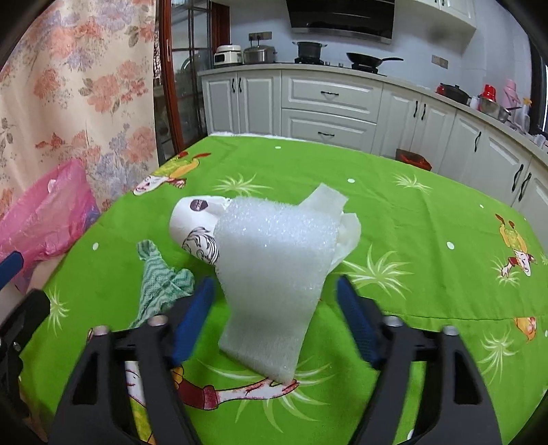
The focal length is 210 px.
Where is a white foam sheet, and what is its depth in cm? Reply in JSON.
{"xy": [274, 274], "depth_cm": 8.7}
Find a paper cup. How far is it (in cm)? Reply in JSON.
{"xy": [195, 226], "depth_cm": 14.2}
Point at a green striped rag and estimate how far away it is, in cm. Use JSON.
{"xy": [161, 277], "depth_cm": 12.4}
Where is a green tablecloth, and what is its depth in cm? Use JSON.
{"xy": [411, 222], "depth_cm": 20.8}
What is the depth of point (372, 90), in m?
1.11
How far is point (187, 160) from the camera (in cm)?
33.4
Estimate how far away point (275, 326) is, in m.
0.11
